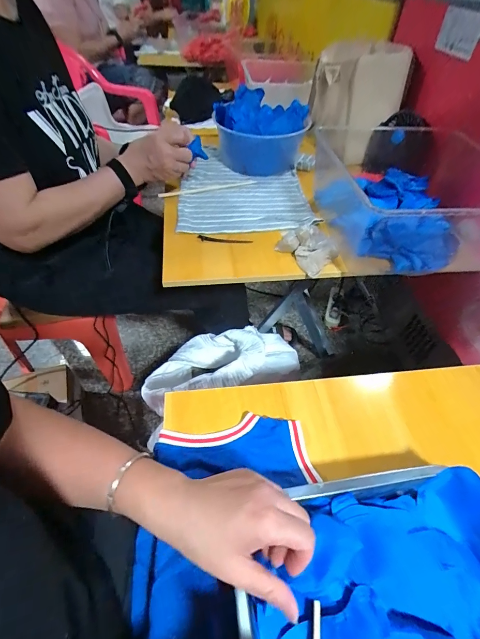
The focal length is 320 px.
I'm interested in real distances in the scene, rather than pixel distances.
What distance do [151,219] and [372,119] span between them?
70.0cm

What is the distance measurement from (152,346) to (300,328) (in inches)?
21.87

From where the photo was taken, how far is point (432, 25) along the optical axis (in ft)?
3.061

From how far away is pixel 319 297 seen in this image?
137.7 centimetres

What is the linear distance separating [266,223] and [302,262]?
0.152 metres

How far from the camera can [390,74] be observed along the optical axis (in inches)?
35.46

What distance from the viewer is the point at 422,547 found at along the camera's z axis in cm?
30.9

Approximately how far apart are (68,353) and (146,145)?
0.848 metres

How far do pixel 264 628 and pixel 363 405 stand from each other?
0.884ft

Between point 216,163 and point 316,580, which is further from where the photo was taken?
point 216,163

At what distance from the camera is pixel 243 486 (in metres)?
0.266

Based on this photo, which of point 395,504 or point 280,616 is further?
point 395,504

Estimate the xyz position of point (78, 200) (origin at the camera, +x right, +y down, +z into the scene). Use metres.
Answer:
(-0.310, -0.228, 0.606)

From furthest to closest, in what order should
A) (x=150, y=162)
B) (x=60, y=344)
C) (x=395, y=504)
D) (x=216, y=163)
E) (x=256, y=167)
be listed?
(x=60, y=344) → (x=256, y=167) → (x=216, y=163) → (x=150, y=162) → (x=395, y=504)

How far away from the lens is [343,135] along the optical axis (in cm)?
92.1

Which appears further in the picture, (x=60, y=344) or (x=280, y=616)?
(x=60, y=344)

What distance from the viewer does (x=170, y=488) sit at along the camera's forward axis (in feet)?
0.888

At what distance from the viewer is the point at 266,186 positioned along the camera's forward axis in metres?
0.781

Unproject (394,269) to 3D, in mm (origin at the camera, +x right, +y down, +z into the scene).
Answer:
(291, -94, 596)

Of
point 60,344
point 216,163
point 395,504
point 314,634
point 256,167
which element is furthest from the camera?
point 60,344

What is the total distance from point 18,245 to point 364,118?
3.094 ft

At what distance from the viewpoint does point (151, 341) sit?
1157 mm

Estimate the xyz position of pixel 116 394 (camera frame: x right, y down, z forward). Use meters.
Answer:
(-0.391, 0.238, 1.008)
